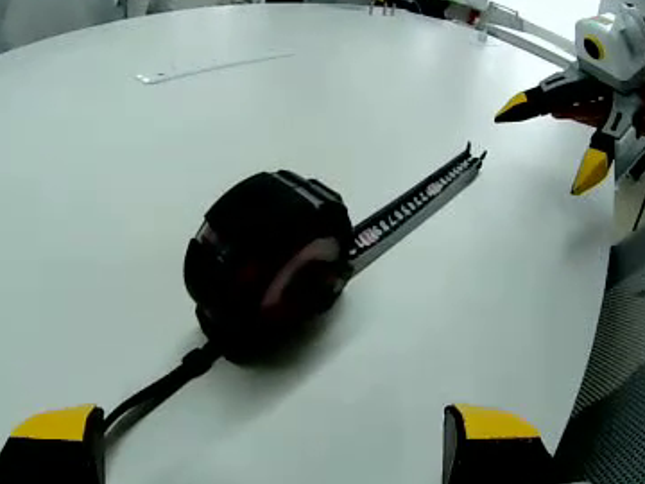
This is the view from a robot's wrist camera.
Measure how far the spot at <190, 388> and the spot at <405, 456> are from each other. I need it in millimetres.
113
How far off is the spot at <504, 192> from the spot at <190, 311>, in millimetres?
328
Where in the image do you see the case, and how far from the camera (in millimetres)?
<267, 259>, 150 millimetres
Give the pixel coordinates of the blade.
<414, 207>
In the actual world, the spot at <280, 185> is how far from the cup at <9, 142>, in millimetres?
No cup in this image.
